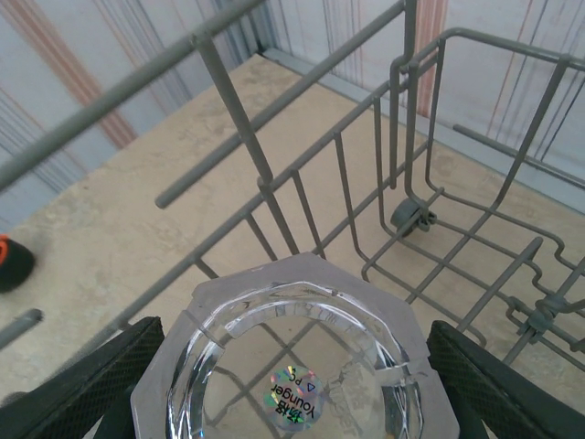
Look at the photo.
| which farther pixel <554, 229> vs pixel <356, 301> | pixel <554, 229> |
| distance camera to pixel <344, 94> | 45.3 centimetres |
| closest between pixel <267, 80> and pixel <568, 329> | pixel <568, 329> |
